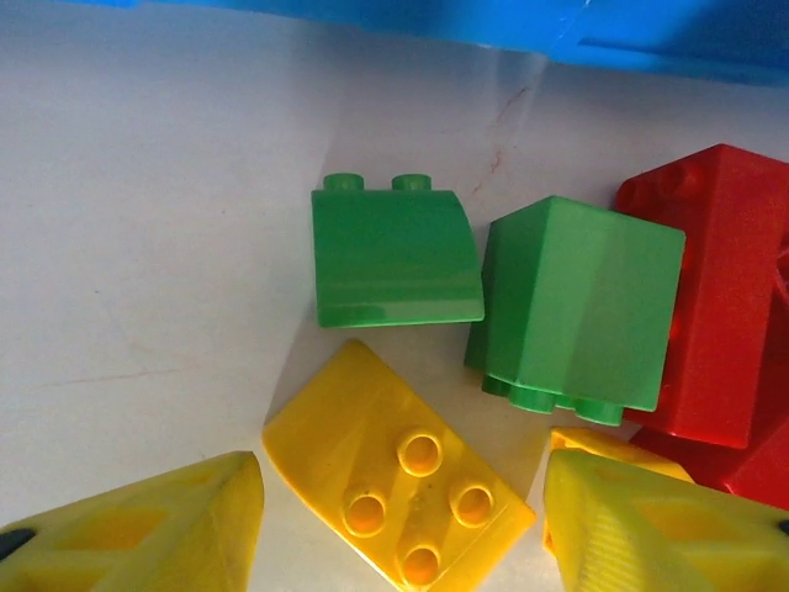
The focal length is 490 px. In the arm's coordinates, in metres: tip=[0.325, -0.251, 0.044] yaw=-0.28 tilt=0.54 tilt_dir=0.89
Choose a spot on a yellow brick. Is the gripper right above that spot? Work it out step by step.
Yellow brick: at (395, 475)
Where the gripper would land: (395, 465)
Gap right in the image ~ 0.000 m
Gap up in the image ~ -0.002 m
Image right, in the arm's axes = (cos(yaw), sin(yaw)) = (cos(-0.28), sin(-0.28)) = (0.961, -0.276)
Image up, in the arm's axes = (-sin(yaw), cos(yaw)) = (0.276, 0.961)
Move = gap right * image right + gap up * image up = 0.000 * (0.961, -0.276) + (-0.002) * (0.276, 0.961) = (-0.001, -0.002) m
New position = tip + move = (0.325, -0.251) + (-0.001, -0.002) = (0.324, -0.253) m
Distance to move = sqrt((-0.001)**2 + (-0.002)**2) = 0.002 m
Lined up (within 0.02 m)? 0.002 < 0.02, so yes
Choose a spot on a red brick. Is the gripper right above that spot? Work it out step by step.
Red brick: at (715, 297)
Where the gripper would land: (395, 465)
Gap right in the image ~ 0.066 m
Gap up in the image ~ 0.034 m
Image right, in the arm's axes = (cos(yaw), sin(yaw)) = (cos(-0.28), sin(-0.28)) = (0.961, -0.276)
Image up, in the arm's axes = (-sin(yaw), cos(yaw)) = (0.276, 0.961)
Move = gap right * image right + gap up * image up = 0.066 * (0.961, -0.276) + 0.034 * (0.276, 0.961) = (0.073, 0.014) m
New position = tip + move = (0.325, -0.251) + (0.073, 0.014) = (0.398, -0.237) m
Distance to move = sqrt(0.073**2 + 0.014**2) = 0.074 m
Lined up (within 0.02 m)? 0.074 >= 0.02, so no
